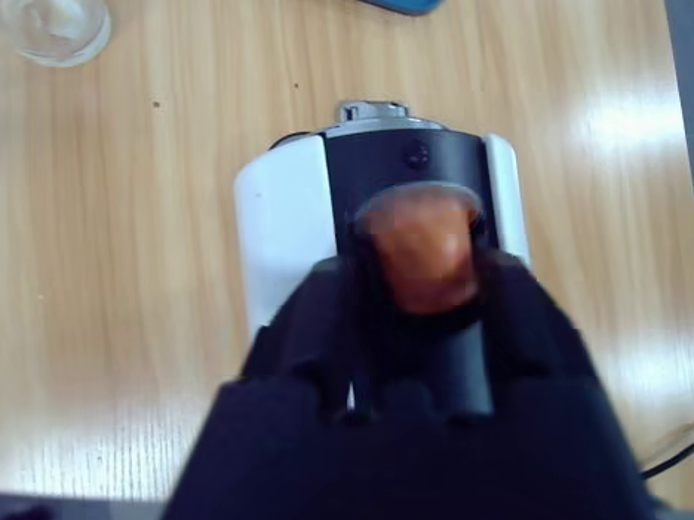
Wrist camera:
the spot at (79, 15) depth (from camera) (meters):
0.299
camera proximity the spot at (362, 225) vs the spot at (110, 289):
spot at (362, 225)
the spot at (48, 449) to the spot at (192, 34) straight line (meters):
0.298
